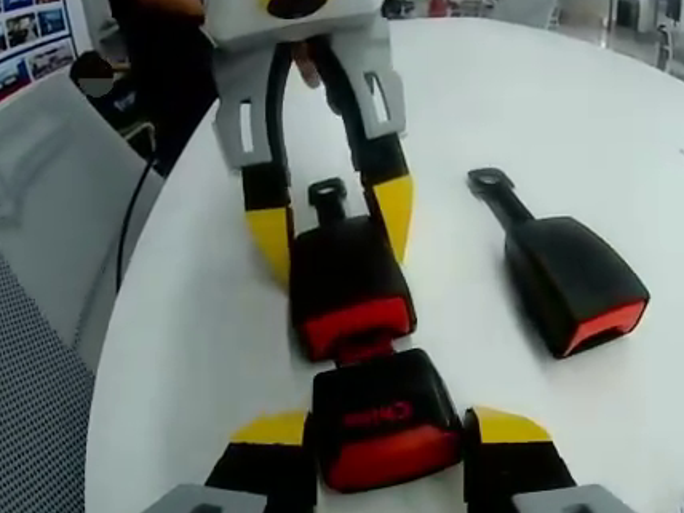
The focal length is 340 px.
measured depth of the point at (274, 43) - 138 millimeters
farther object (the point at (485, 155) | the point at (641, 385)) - the point at (485, 155)
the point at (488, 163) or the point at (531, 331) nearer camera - the point at (531, 331)
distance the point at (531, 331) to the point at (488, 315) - 23 millimeters
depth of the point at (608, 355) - 117 millimeters
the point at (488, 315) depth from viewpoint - 151 millimeters
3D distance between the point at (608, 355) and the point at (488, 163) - 185 millimeters
